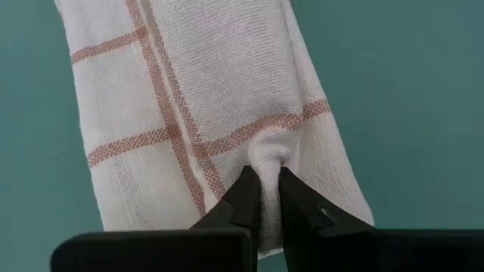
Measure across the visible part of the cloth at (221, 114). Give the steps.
Physical size: about 12.1 cm
Edges: (84, 141), (323, 95)
Apparent size = sqrt((323 - 84)^2 + (141 - 95)^2) = 243 px
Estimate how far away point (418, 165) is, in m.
0.13
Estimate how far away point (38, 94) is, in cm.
14.6
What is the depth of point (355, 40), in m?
0.14
